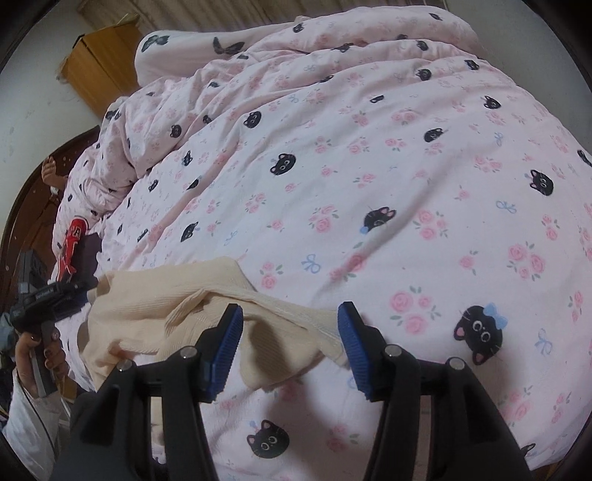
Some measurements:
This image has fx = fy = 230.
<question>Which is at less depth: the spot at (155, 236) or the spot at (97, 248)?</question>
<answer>The spot at (155, 236).</answer>
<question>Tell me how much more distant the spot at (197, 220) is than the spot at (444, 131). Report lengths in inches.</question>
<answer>Approx. 4 inches.</answer>
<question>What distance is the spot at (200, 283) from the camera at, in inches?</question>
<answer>Approx. 7 inches.</answer>
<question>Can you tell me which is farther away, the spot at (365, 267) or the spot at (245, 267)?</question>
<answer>The spot at (245, 267).</answer>
